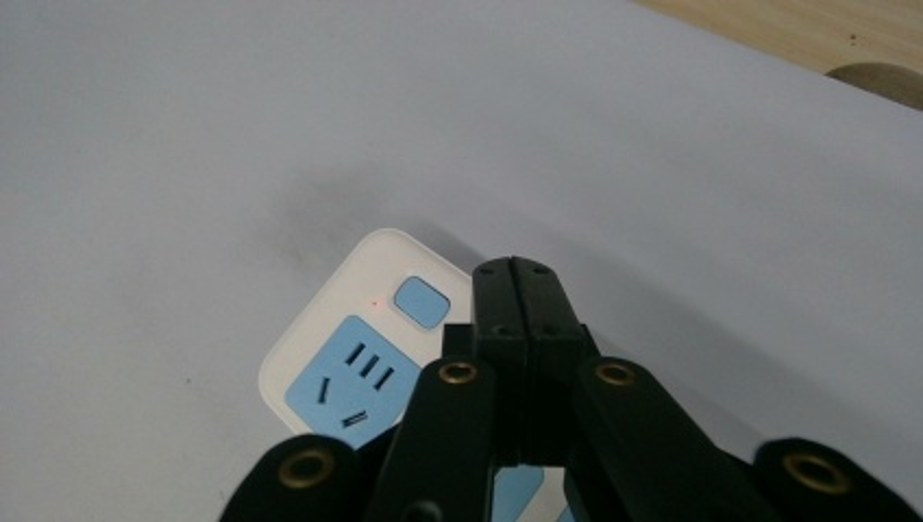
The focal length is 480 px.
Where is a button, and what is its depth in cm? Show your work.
Location: (423, 301)
Opposite edges: (408, 317), (433, 287)
Span in pixels = √((433 - 408)² + (317 - 287)²) = 39 px
True span ≈ 1.2 cm
Distance from the camera = focal length · true span / span in pixels = 480 · 1.2 / 39 = 14.8 cm
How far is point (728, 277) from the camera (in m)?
0.16
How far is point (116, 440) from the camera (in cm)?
18.6
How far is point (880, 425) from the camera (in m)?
0.14
